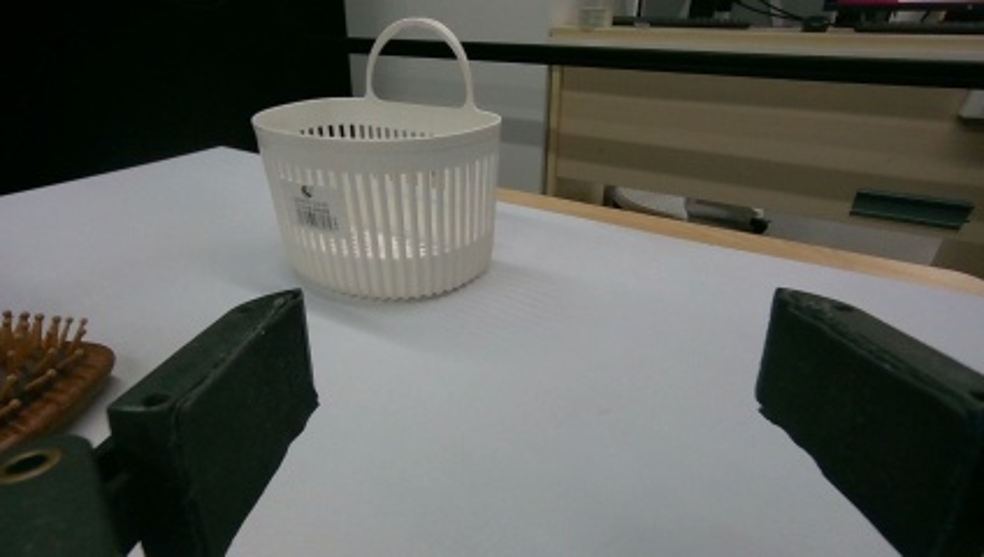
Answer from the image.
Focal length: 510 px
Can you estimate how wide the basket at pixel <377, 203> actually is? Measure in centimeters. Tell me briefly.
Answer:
Side to side, the width of the basket at pixel <377, 203> is about 14.1 centimeters.
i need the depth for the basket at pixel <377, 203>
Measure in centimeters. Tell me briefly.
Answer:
From where the picture was taken, the basket at pixel <377, 203> is about 27.5 centimeters away.
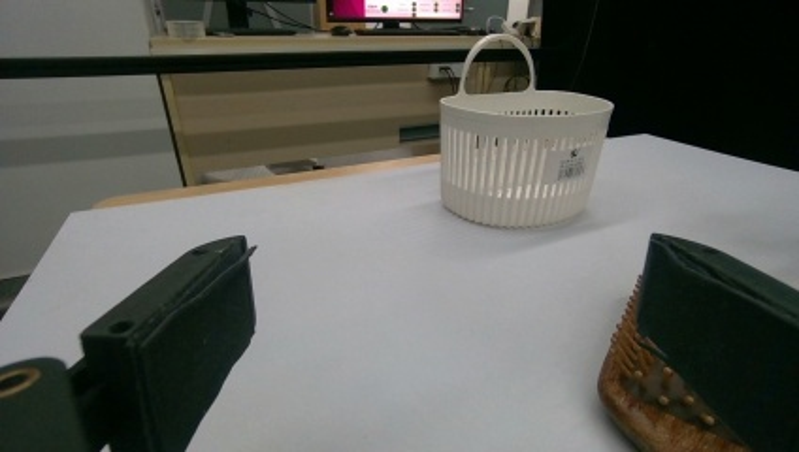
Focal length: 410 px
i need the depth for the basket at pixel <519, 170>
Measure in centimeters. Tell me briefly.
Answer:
From where the picture was taken, the basket at pixel <519, 170> is about 33.6 centimeters away.
